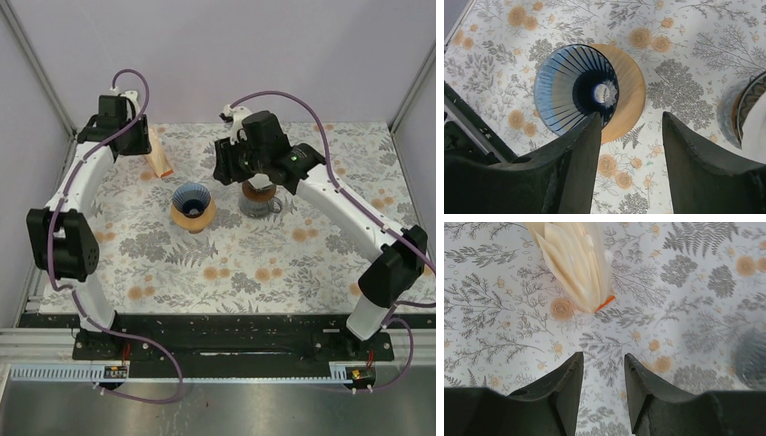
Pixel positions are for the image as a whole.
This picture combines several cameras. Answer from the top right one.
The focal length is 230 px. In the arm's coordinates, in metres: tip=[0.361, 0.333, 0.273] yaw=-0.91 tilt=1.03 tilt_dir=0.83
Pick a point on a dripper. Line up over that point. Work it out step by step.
Dripper: pixel (576, 86)
Spot straight below the gripper: (673, 118)
Error right in the picture ≈ -0.101 m
Error up in the picture ≈ 0.041 m
Picture right, in the arm's axes = (cos(yaw), sin(yaw)) = (cos(-0.91), sin(-0.91)) = (0.614, -0.790)
Picture up, in the arm's axes = (-sin(yaw), cos(yaw)) = (0.790, 0.614)
Move = error right * picture right + error up * picture up = -0.101 * (0.614, -0.790) + 0.041 * (0.790, 0.614) = (-0.030, 0.105) m
New position = tip + move = (0.361, 0.333) + (-0.030, 0.105) = (0.331, 0.438) m
Distance to move = sqrt((-0.030)^2 + 0.105^2) = 0.109 m
Lined up before moving (within 0.02 m)? 0.109 >= 0.02, so no
